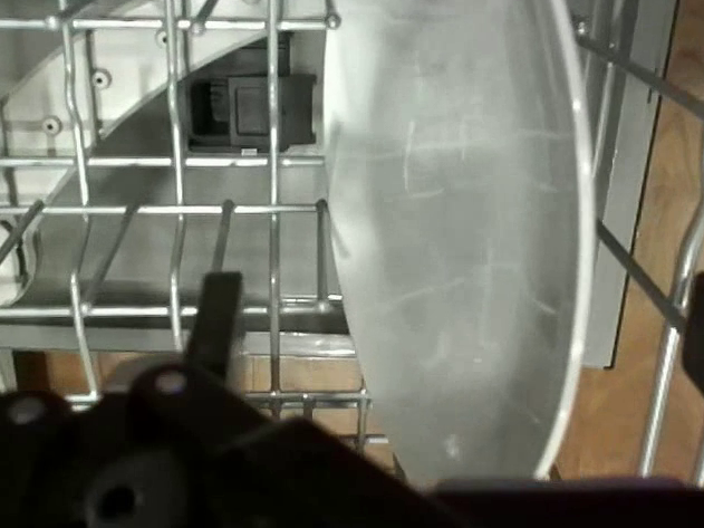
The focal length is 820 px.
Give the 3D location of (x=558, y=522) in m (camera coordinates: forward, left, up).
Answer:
(0.093, -0.023, -0.029)

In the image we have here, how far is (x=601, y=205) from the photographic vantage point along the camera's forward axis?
0.766 metres

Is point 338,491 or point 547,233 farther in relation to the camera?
point 547,233

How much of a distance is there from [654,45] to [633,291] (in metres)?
0.409

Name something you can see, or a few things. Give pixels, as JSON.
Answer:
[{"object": "plate", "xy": [459, 153]}]

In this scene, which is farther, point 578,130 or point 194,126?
point 194,126

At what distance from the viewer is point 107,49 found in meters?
0.340

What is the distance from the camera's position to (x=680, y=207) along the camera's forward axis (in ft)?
3.262

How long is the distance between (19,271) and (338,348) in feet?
1.591

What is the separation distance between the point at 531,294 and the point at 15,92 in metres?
0.262

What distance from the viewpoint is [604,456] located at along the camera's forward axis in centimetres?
113.1

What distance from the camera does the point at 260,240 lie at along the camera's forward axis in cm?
80.1

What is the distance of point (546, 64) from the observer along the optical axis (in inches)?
6.41

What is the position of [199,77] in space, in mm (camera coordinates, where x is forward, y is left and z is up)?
(711, 135, 165)

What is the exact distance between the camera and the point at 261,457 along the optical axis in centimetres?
9.2

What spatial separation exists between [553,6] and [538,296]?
62 millimetres

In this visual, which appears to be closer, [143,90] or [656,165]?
[143,90]

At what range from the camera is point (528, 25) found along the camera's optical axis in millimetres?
168
